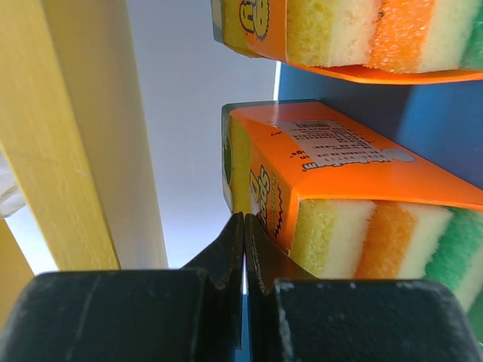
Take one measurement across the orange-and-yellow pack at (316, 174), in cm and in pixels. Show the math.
Physical span ≈ 12.3 cm
Edge pixels: (223, 177), (446, 170)
Span in the image = sqrt((446 - 223)^2 + (177 - 170)^2) = 223 px
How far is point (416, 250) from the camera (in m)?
0.096
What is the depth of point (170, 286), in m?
0.033
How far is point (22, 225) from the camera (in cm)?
27.6
